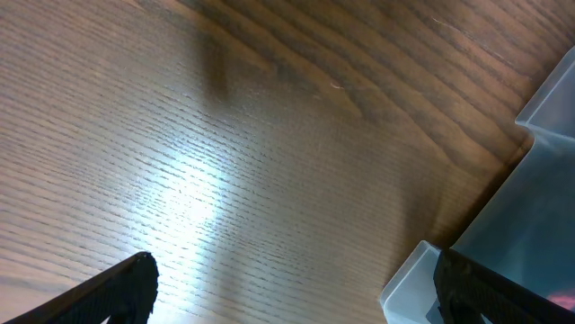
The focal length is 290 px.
Q1. how far away is the spot at (x=227, y=18) from the spot at (x=5, y=95)
I need it in millimeters. Reply in plain English.
A1. Going straight from the spot at (x=5, y=95) to the spot at (x=227, y=18) covers 123mm.

Q2. Is the spot at (x=227, y=18) out past 100mm from the camera?
A2. yes

Q3. Please tell me the depth of the spot at (x=365, y=274) as seen from the camera. I need it in millimeters. Reply in plain English.
A3. From where the picture was taken, the spot at (x=365, y=274) is about 223mm away.

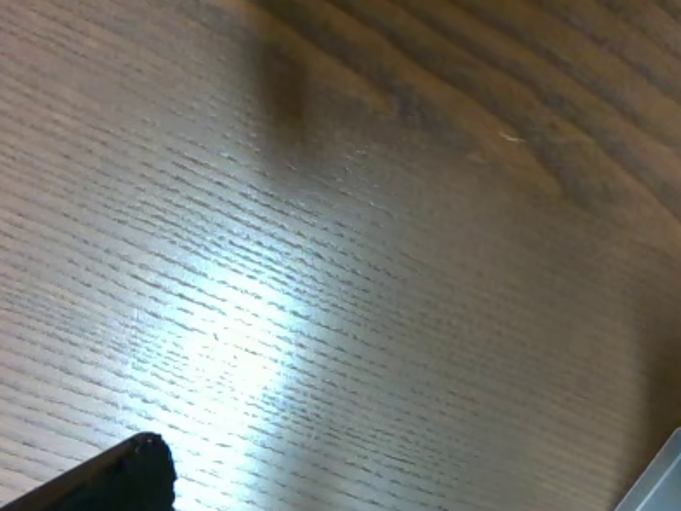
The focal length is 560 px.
Q4. how far away is the spot at (x=116, y=449) from the spot at (x=496, y=52)
I need it in millimeters. Reply in plain English.
A4. Going straight from the spot at (x=496, y=52) to the spot at (x=116, y=449) covers 143mm.

Q5. Is the spot at (x=148, y=317) out past 260mm from the camera?
A5. no

Q6. Please tell me the depth of the spot at (x=496, y=52) as seen from the camera. I need it in millimeters. Reply in plain English.
A6. From where the picture was taken, the spot at (x=496, y=52) is about 166mm away.

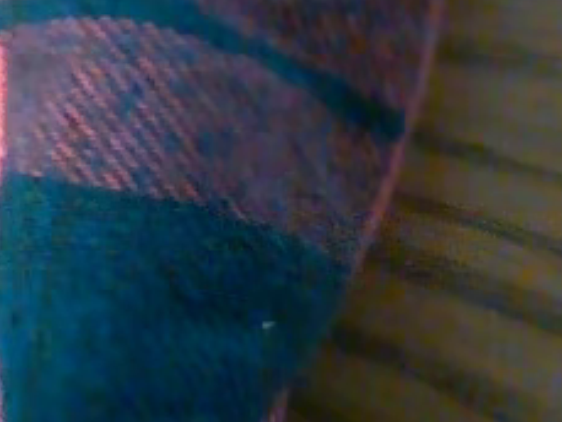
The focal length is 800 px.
Q7. how far away is the spot at (x=465, y=408) from the spot at (x=474, y=60)
I need it in millimeters. Reply in plain English.
A7. Going straight from the spot at (x=474, y=60) to the spot at (x=465, y=408) covers 39mm.

Q8. Is the spot at (x=141, y=261) out past 50mm from the camera?
A8. yes

Q9. Please tell me the depth of the spot at (x=327, y=138) as seen from the camera. I need it in millimeters. Reply in plain English.
A9. From where the picture was taken, the spot at (x=327, y=138) is about 87mm away.

